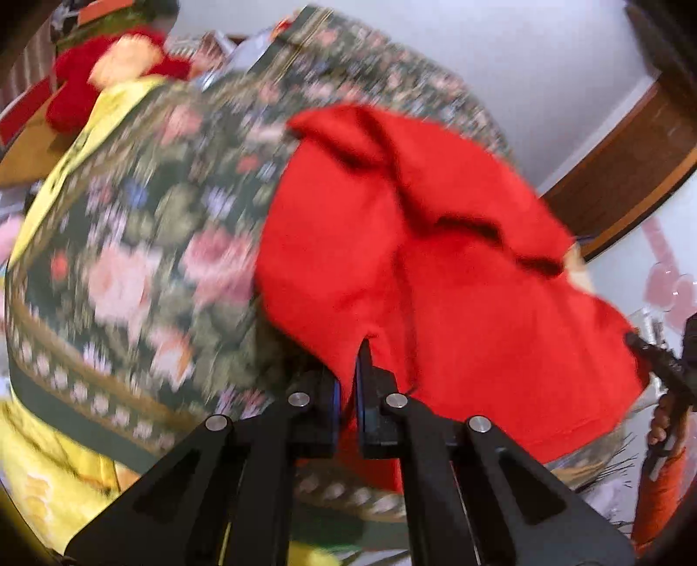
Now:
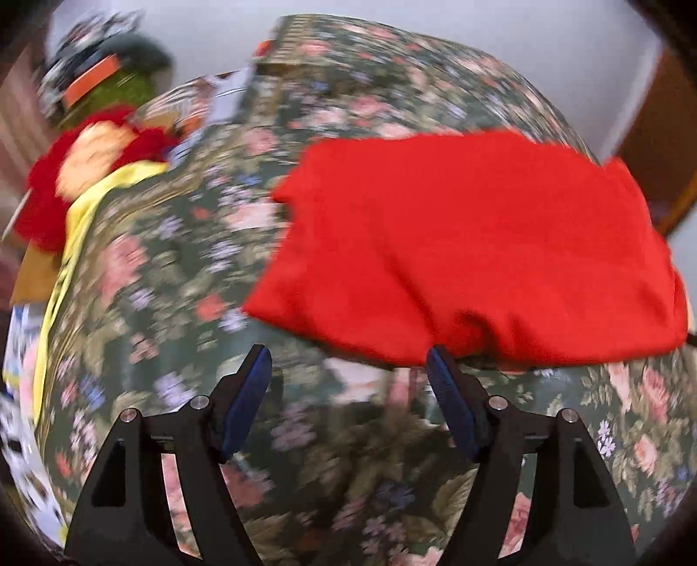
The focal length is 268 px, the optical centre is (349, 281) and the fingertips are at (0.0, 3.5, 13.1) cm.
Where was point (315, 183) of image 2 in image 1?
[334, 121]
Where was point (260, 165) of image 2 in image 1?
[268, 108]
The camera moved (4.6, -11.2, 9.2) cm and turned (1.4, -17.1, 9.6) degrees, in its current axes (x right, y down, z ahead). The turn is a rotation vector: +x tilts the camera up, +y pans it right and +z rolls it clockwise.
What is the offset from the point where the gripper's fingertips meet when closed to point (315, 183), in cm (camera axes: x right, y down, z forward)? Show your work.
Same point in image 1: (334, 121)
Lens distortion: too large to triangulate
Depth ≈ 19.0 cm
Right of the camera ≈ -2.5 cm
Down from the camera ≈ -7.3 cm
From the fingertips = (right, down, depth) − fingertips = (-2.5, -7.3, 19.0) − (0.0, 3.5, 13.1) = (-2.5, -10.8, 5.9) cm
Between the fingers? no
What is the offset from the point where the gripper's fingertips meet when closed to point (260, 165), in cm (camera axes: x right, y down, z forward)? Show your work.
Same point in image 1: (268, 108)
Lens distortion: too large to triangulate
Depth ≈ 29.8 cm
Right of the camera ≈ -11.1 cm
Down from the camera ≈ -14.4 cm
From the fingertips = (right, down, depth) − fingertips = (-11.1, -14.4, 29.8) − (0.0, 3.5, 13.1) = (-11.1, -17.9, 16.7) cm
Between the fingers? no
